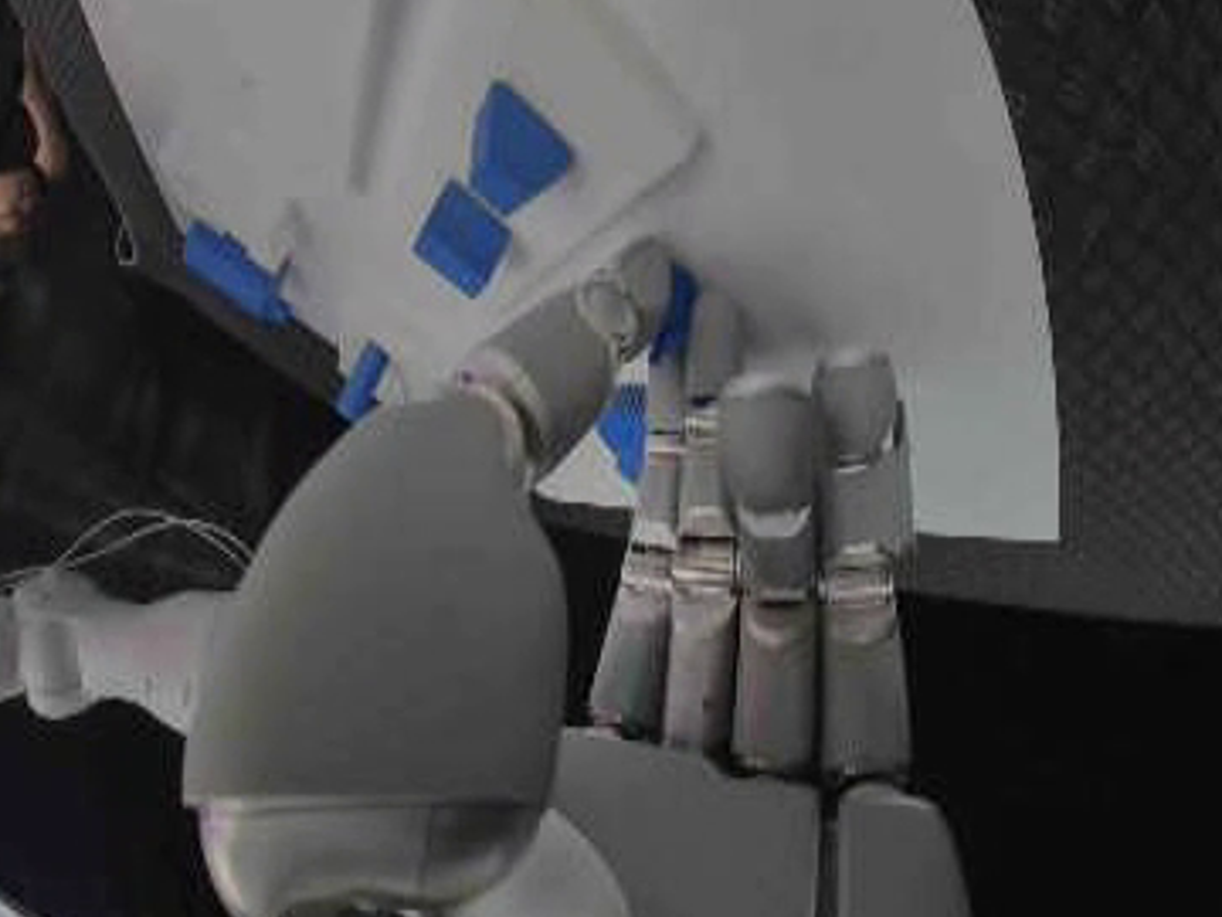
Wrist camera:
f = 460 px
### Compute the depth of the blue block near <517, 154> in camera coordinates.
8.4cm

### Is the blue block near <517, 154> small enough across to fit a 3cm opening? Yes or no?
yes

